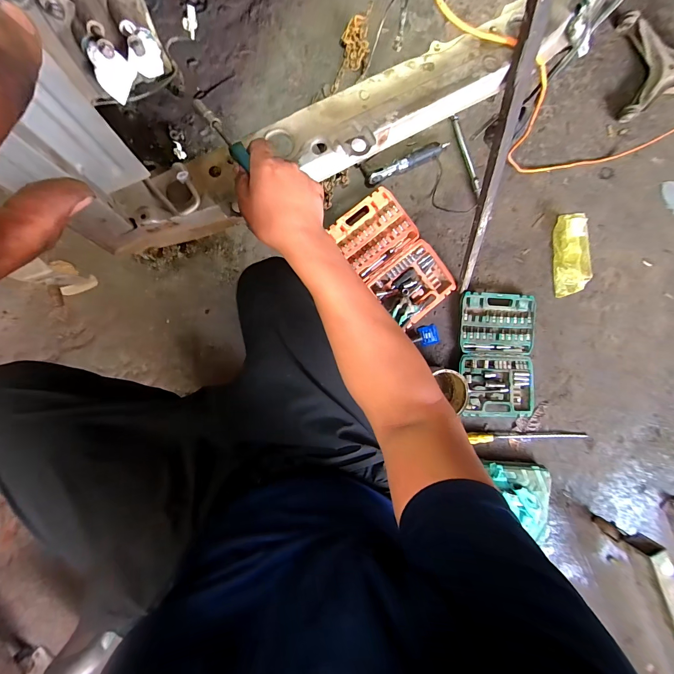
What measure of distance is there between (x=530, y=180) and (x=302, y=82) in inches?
30.75

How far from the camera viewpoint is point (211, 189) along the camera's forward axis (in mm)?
457

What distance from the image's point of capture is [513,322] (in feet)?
3.428

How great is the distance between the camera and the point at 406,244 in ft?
3.251

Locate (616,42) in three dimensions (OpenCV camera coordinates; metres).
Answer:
(0.925, -0.975, 1.062)

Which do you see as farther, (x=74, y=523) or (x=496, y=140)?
(x=496, y=140)

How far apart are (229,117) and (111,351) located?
0.772 metres

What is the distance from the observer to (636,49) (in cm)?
104.0

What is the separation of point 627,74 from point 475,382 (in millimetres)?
1128

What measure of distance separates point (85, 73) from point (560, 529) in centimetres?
156.6

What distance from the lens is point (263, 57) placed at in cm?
96.8

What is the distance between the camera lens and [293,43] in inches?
38.15

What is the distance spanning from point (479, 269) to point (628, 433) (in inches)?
30.31

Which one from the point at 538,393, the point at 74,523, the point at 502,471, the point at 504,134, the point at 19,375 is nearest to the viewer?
the point at 74,523

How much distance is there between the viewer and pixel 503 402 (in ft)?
3.367

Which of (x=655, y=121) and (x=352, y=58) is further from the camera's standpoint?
(x=655, y=121)

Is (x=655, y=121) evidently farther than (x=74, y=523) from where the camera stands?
Yes

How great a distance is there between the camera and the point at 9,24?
0.383 feet

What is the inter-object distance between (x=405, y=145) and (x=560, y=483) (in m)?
1.233

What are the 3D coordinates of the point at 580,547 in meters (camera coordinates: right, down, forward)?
(0.817, 0.706, 1.075)

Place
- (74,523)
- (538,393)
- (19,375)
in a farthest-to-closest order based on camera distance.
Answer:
(538,393)
(19,375)
(74,523)

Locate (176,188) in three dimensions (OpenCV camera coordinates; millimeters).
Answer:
(-238, -220, 474)

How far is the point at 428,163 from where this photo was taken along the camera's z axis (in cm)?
100.9
